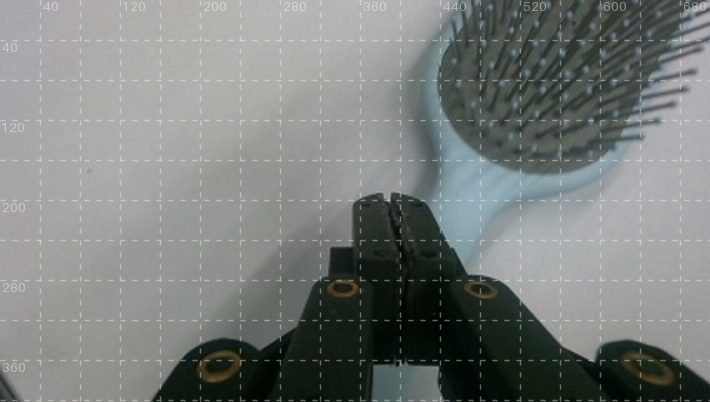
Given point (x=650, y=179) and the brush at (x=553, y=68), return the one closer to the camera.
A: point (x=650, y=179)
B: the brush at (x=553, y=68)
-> B: the brush at (x=553, y=68)
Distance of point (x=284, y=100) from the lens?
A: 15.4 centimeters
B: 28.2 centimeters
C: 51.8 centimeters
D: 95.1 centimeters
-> A: 15.4 centimeters
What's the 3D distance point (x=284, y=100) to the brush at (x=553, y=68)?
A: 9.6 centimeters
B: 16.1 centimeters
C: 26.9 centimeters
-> A: 9.6 centimeters
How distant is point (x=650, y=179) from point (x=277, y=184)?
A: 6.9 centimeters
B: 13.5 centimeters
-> B: 13.5 centimeters
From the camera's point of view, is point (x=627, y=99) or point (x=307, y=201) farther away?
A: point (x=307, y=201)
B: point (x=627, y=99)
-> A: point (x=307, y=201)
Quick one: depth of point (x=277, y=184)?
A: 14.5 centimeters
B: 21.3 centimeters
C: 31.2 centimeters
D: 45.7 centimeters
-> A: 14.5 centimeters
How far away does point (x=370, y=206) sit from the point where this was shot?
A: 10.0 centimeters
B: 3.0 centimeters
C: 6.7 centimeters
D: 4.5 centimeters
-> A: 10.0 centimeters
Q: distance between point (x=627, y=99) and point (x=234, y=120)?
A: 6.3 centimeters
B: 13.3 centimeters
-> B: 13.3 centimeters
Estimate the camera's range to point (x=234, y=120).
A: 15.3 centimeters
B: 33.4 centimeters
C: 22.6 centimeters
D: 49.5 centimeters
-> A: 15.3 centimeters
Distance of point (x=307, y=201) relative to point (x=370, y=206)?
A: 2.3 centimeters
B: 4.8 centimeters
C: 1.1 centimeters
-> B: 4.8 centimeters
